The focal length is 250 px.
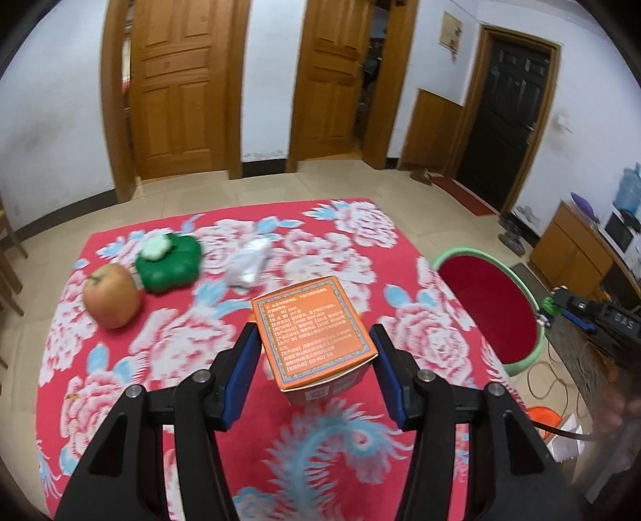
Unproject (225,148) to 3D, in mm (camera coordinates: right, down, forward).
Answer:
(-709, -894, 1651)

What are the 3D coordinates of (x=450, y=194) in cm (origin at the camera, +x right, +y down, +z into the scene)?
(130.3, -69.8, 209.9)

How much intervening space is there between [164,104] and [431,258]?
2116mm

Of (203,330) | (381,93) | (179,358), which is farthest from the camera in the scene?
(381,93)

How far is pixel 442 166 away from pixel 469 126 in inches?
24.19

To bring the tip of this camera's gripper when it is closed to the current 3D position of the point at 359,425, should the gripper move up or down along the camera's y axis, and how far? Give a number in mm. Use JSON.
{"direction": "down", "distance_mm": 101}

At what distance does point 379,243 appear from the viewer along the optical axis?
0.367 metres

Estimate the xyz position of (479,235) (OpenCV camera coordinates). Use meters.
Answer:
(1.233, -0.225, 1.587)

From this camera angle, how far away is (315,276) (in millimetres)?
298

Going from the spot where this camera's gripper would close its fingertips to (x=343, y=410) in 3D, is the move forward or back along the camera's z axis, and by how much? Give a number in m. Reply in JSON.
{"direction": "forward", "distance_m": 0.055}

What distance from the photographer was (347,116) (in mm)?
2122

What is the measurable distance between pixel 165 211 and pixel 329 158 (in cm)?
159.2

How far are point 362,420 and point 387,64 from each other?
2.430 metres

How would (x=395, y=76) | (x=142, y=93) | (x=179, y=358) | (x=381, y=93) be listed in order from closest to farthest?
1. (x=179, y=358)
2. (x=142, y=93)
3. (x=395, y=76)
4. (x=381, y=93)

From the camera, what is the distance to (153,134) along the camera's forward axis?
4.586 feet

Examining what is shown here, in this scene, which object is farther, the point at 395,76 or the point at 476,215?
the point at 476,215

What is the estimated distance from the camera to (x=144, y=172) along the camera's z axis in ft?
5.113

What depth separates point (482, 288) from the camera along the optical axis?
429 mm

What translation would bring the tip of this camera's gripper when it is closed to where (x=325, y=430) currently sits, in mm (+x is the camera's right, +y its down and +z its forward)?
(6, 101, 40)

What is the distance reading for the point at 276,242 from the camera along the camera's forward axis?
34.0 cm

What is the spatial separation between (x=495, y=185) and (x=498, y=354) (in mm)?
2463

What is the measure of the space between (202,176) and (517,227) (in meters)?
2.831

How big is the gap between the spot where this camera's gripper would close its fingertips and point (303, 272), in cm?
17.5

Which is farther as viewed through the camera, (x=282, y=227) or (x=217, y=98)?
(x=217, y=98)

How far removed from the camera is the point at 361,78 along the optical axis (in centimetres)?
188.2

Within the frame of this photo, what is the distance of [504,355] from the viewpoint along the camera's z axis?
35.3 centimetres
